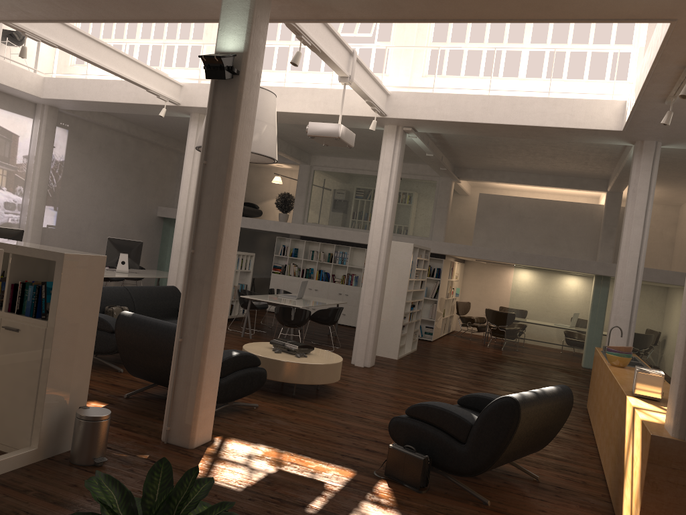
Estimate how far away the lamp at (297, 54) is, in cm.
779.7
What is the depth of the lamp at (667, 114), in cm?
807.8
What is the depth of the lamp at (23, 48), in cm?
940.7
